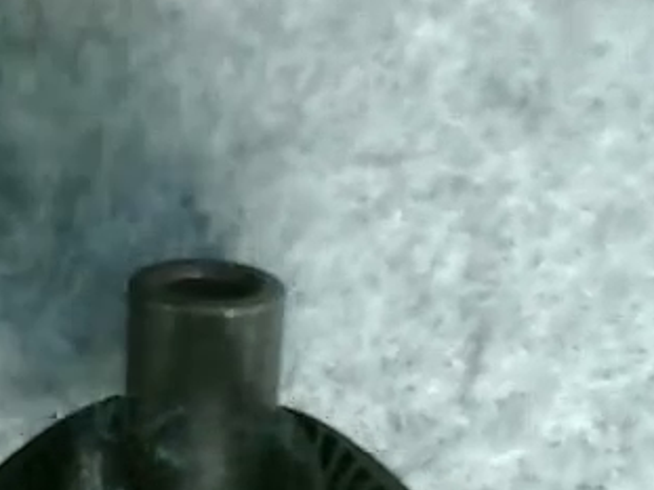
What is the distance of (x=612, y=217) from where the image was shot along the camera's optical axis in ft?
0.412

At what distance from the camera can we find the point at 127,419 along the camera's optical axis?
10.7 centimetres

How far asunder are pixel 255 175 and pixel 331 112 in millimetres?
12

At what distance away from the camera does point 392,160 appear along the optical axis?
4.74 inches

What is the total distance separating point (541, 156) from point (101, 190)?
0.056 m

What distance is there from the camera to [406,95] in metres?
0.118

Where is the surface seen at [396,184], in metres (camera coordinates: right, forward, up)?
(0.009, 0.121, 0.008)

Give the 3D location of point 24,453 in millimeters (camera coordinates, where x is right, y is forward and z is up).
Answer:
(-34, 105, -23)

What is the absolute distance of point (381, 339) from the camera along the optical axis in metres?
0.127

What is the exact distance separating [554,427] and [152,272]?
0.061m

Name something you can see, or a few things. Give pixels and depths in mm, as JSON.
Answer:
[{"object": "short black sleeve", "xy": [205, 388], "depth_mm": 100}]

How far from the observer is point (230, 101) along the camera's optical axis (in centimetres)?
11.6

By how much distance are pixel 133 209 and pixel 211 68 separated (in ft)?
0.066

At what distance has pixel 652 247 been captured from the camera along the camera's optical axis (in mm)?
127

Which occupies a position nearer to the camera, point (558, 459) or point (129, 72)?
point (129, 72)

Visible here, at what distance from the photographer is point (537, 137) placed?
0.122 m
